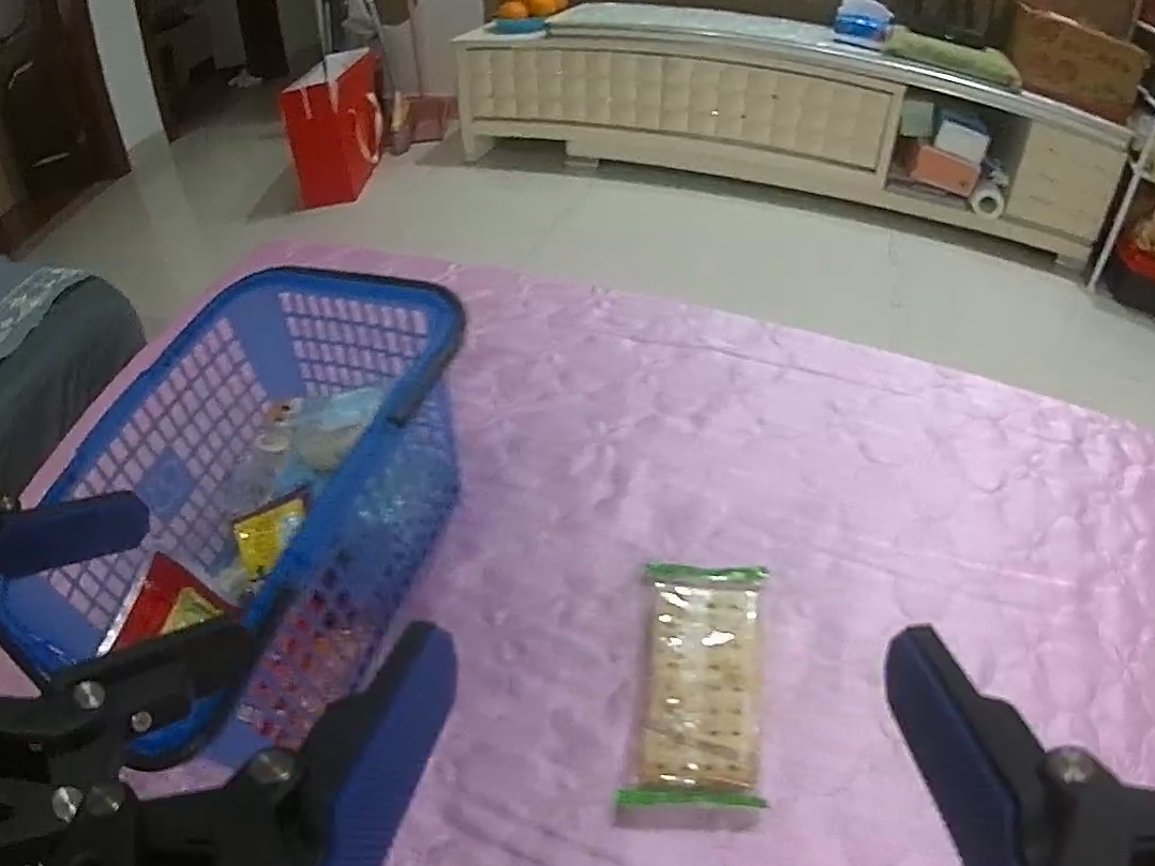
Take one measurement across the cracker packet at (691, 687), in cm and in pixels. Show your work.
Real size ≈ 5.9 cm
Opposite edges: (639, 687), (762, 688)
Size in the image = sqrt((762 - 639)^2 + (688 - 687)^2) = 123 px
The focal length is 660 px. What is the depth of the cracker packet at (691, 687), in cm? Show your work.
Depth = focal length * real size / size in the image = 660 * 5.9 / 123 = 31.7 cm
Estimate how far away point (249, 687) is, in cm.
19.5
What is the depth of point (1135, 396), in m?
1.14
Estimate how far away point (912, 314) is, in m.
1.26
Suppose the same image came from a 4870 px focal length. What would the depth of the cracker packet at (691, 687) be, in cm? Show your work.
Depth = focal length * real size / size in the image = 4870 * 5.9 / 123 = 233.6 cm
